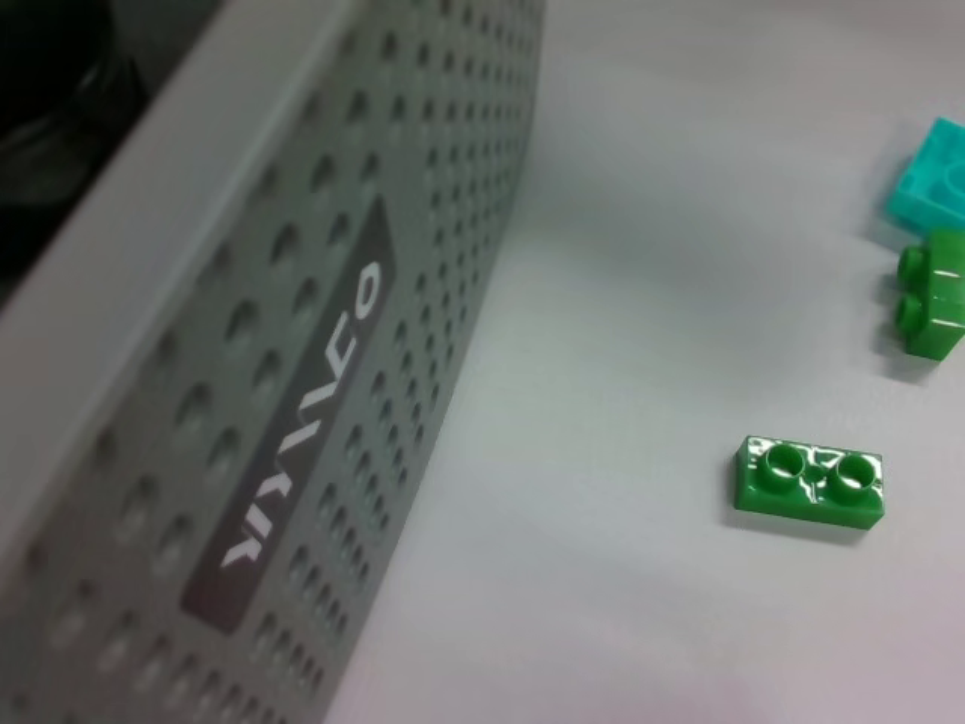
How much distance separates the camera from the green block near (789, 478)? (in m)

Roughly 0.212 meters.

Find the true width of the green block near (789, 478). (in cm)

The green block near (789, 478): about 1.8 centimeters.

